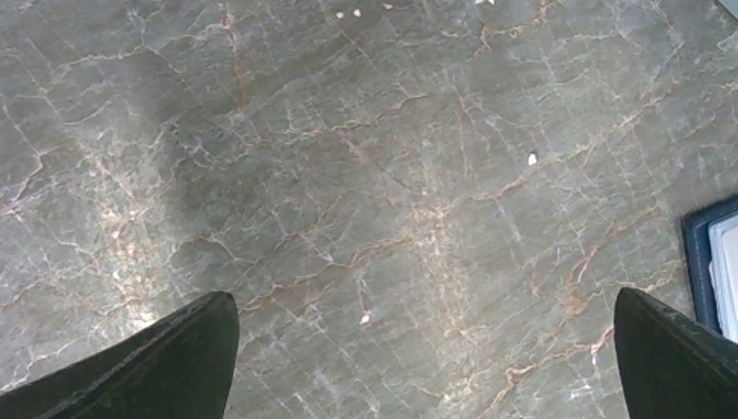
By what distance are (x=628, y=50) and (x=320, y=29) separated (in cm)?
14.8

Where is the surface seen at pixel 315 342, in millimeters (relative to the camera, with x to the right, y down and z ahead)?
(-23, 59, 293)

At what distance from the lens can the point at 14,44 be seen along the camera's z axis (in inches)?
9.89

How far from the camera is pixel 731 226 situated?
32.2 cm

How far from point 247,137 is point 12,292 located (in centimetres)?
10.7

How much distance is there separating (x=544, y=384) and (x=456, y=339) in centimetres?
5.6

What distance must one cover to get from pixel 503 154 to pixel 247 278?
0.127 m

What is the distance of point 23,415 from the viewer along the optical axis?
8.4 centimetres

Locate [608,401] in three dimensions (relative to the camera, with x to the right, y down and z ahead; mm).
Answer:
(127, 101, 334)

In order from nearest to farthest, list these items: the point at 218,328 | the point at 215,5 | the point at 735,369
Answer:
the point at 735,369 → the point at 218,328 → the point at 215,5

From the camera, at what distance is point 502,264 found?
1.010 feet

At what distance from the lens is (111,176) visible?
10.44 inches

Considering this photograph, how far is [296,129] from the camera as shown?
278mm

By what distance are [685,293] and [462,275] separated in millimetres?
130

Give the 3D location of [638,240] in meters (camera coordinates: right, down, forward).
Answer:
(0.138, 0.016, 0.323)

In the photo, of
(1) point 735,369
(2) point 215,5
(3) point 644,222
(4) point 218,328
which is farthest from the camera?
(3) point 644,222

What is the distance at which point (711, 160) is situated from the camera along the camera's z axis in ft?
1.070

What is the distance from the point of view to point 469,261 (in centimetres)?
30.4

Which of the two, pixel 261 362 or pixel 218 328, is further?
pixel 261 362

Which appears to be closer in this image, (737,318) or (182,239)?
(182,239)

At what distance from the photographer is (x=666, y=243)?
327 millimetres

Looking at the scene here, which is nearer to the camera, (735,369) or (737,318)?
(735,369)

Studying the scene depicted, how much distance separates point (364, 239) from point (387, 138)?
0.148ft
